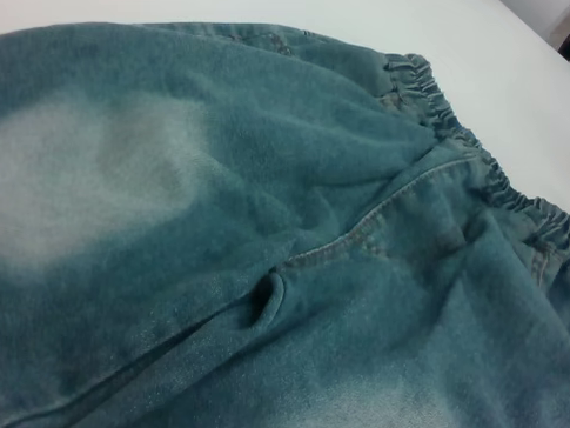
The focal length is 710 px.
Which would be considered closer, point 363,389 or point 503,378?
point 363,389

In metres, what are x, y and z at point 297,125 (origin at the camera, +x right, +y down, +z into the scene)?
(0.007, -0.051, 0.415)

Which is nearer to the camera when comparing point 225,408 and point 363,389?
point 225,408

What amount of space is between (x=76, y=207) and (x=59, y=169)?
0.074ft

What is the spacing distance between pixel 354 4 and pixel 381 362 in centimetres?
38.2

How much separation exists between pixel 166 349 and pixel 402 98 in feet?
0.990

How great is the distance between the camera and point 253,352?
1.021 ft

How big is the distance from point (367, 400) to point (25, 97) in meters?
0.219

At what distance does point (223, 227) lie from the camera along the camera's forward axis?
364 mm

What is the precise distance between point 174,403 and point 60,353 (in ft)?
0.161

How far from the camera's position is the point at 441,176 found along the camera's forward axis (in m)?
0.443

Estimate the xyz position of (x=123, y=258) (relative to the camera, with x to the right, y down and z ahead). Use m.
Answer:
(-0.071, 0.020, 0.313)

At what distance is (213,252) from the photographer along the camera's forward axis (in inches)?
13.80

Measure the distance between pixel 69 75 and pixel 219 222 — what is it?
0.360 ft

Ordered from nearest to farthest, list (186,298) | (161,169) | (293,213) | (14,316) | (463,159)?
1. (14,316)
2. (186,298)
3. (161,169)
4. (293,213)
5. (463,159)

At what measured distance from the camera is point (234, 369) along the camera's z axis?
0.990ft

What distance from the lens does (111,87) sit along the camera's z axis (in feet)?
1.238

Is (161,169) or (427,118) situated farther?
(427,118)

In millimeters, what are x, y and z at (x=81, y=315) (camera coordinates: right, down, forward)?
(-81, 41, 283)

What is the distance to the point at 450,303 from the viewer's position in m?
0.402

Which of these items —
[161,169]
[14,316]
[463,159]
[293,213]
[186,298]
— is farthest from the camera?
[463,159]

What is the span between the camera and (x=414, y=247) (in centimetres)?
42.7

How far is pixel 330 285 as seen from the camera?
1.205ft
